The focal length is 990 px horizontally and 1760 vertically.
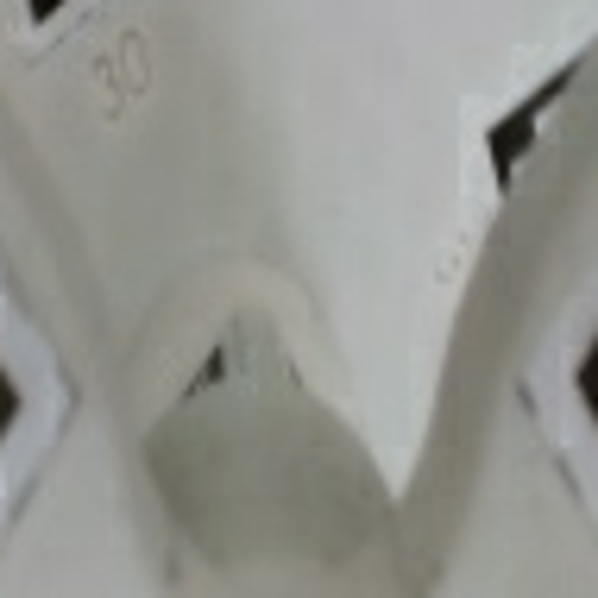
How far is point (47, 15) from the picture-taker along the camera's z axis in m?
0.166

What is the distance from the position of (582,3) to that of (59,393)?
0.131 m

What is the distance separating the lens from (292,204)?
0.173 metres

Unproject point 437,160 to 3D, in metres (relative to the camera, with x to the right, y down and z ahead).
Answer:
(0.024, -0.013, 0.174)

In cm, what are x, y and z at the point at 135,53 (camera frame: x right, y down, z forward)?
(-2.8, -2.3, 16.8)

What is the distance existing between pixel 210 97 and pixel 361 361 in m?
0.037

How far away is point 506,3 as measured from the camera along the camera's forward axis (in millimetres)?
172

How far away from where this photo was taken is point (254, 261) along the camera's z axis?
0.173 meters

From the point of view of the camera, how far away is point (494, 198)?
176 millimetres

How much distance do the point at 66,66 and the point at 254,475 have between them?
0.079 metres

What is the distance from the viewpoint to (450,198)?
0.175m

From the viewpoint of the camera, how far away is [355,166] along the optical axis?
6.82 inches

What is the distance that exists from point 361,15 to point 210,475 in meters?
0.079

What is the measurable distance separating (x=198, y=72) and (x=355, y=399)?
4.2 cm

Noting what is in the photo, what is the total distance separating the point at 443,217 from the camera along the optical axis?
0.175 meters

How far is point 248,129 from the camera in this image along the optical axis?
171 millimetres

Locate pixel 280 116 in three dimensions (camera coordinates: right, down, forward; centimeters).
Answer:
(-0.3, -1.7, 17.1)
